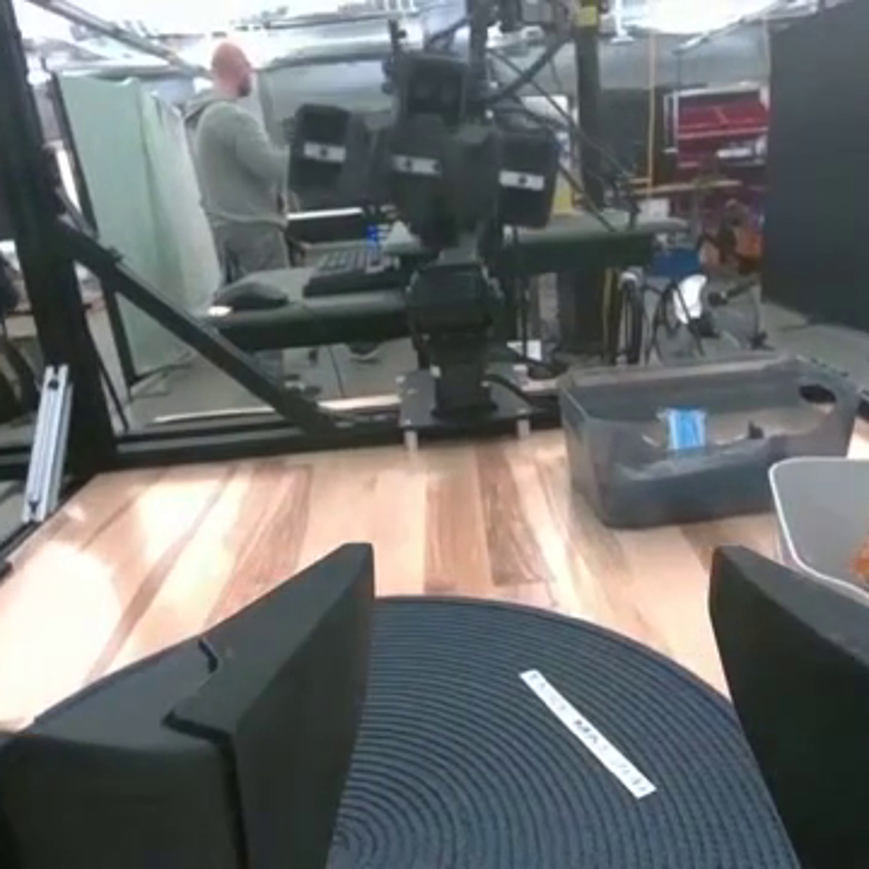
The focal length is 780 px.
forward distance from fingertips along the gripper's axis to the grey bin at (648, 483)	39.3 cm.
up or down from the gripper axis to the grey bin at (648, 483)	Down.
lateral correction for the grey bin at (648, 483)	Right: 10.9 cm.
